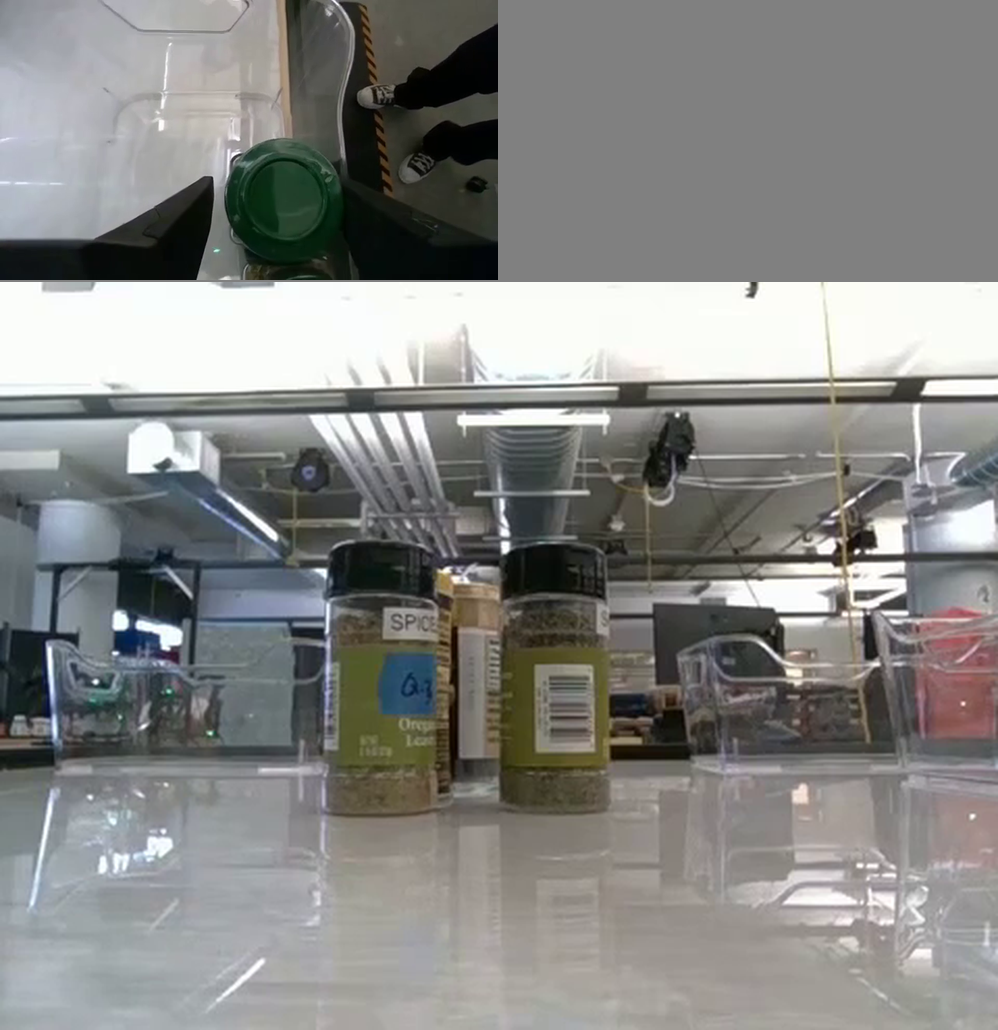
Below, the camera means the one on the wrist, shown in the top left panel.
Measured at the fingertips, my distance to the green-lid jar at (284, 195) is 0.7 in.
